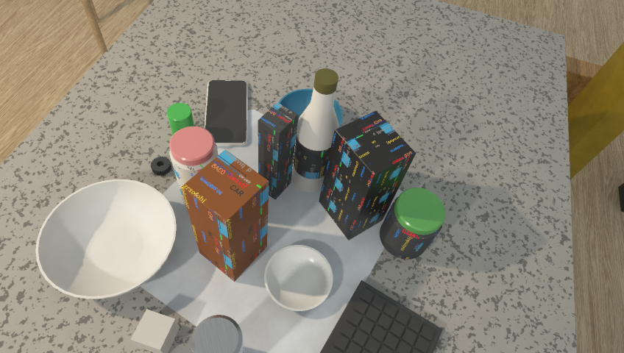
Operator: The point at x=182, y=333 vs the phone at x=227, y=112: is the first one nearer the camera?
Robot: yep
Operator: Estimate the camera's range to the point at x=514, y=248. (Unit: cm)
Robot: From the lens, the point at x=514, y=248 is about 70.0 cm away.
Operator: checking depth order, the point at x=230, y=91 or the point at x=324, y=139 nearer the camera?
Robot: From the camera's viewpoint, the closer of the point at x=230, y=91 and the point at x=324, y=139 is the point at x=324, y=139.
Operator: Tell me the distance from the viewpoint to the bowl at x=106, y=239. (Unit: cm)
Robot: From the viewpoint of this photo, the bowl at x=106, y=239 is 63.4 cm away.
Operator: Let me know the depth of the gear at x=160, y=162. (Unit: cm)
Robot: Measured from the camera, the gear at x=160, y=162 is 71.3 cm away.
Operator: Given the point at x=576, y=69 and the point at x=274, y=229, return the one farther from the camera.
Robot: Checking the point at x=576, y=69 against the point at x=274, y=229, the farther from the camera turns out to be the point at x=576, y=69.
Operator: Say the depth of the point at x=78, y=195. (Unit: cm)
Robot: Measured from the camera, the point at x=78, y=195 is 62.5 cm away.
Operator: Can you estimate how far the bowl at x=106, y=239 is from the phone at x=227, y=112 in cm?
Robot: The segment joining the phone at x=227, y=112 and the bowl at x=106, y=239 has a length of 30.0 cm.
